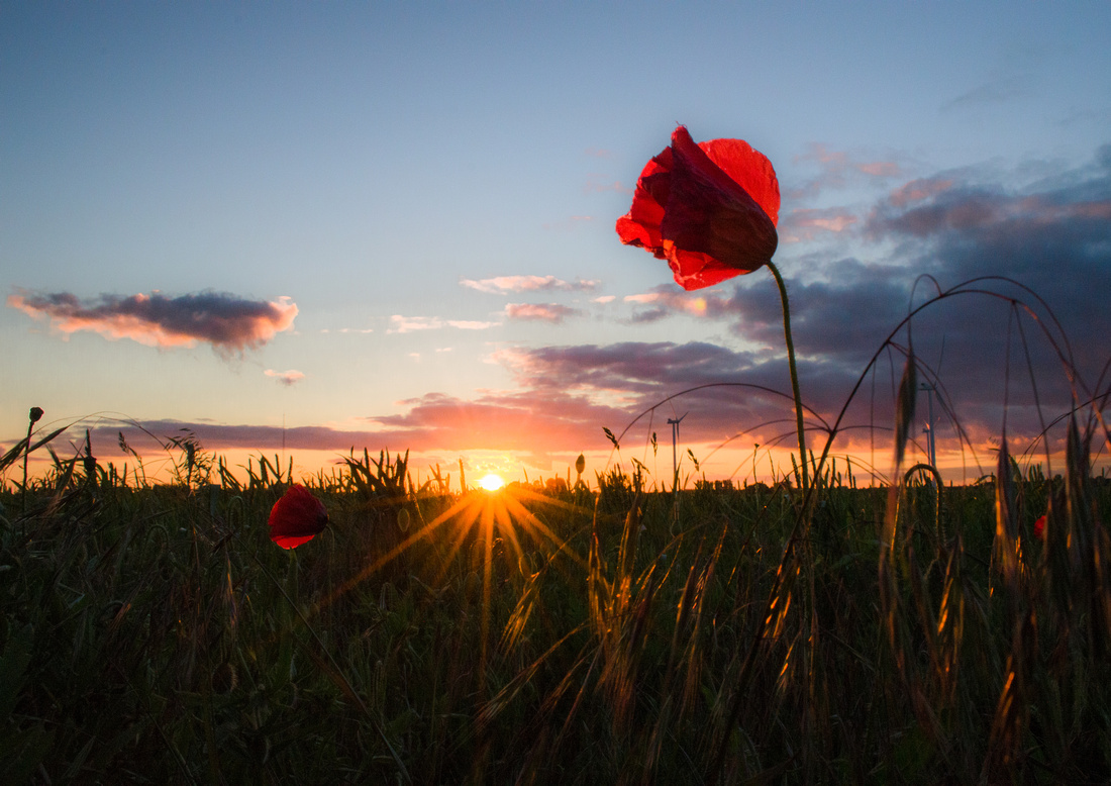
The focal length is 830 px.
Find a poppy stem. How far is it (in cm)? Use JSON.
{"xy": [792, 376], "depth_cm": 34.2}
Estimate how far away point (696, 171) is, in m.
0.388
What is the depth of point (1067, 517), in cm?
26.7
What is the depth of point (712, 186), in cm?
38.9
